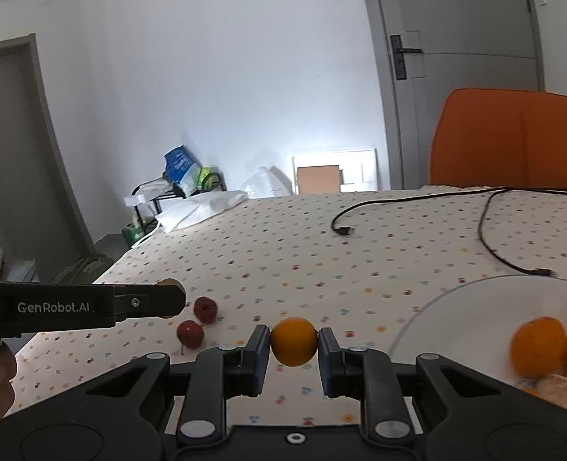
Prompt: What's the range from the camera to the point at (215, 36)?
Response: 1.63 m.

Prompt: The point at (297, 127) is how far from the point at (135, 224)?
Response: 1.28 m.

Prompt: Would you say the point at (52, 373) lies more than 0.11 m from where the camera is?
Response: Yes.

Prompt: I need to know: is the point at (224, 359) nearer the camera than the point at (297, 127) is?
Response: Yes.

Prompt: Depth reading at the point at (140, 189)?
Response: 1.98 m.

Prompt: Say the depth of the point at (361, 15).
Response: 1.36 m.

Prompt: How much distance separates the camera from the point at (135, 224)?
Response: 2.14 m.

